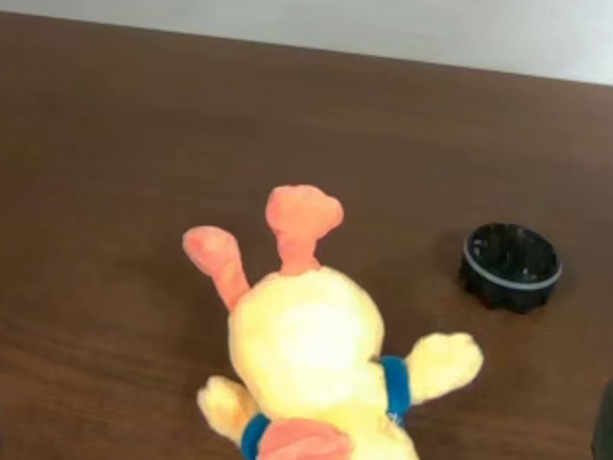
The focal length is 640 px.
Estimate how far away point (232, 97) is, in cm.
54.1
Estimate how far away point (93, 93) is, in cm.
54.0
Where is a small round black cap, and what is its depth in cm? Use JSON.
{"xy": [507, 268], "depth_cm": 35.3}
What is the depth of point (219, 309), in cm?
34.0
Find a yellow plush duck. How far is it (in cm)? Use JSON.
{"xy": [311, 415], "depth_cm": 23.9}
